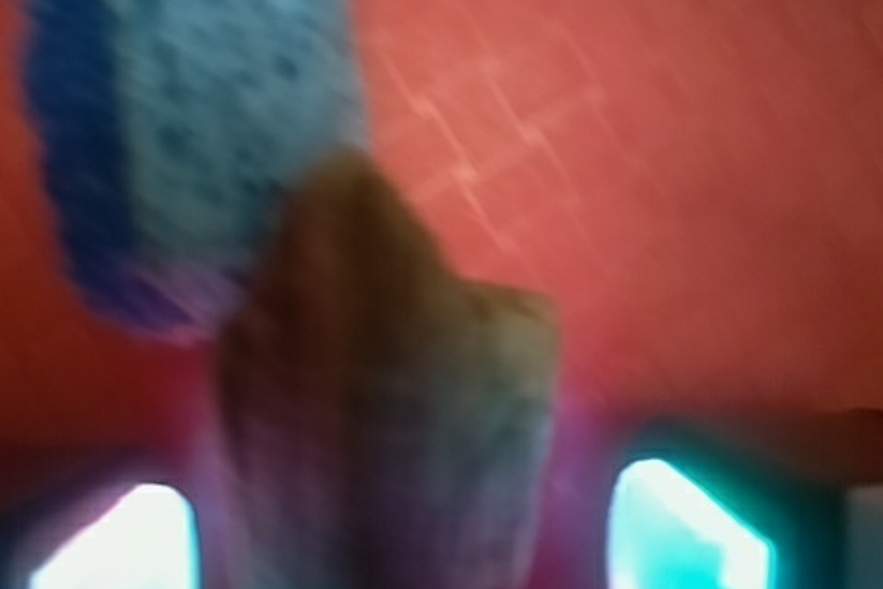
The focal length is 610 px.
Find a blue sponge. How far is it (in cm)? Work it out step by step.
Location: (193, 80)
Edge pixels: (24, 70), (353, 62)
Size in the image = √((353 − 24)² + (70 − 62)²) = 329 px
Real size ≈ 3.9 cm
Distance = focal length × real size / size in the image = 610 × 3.9 / 329 = 7.2 cm
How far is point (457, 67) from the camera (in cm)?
7.2
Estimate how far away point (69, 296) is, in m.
0.071
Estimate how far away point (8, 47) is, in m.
0.071
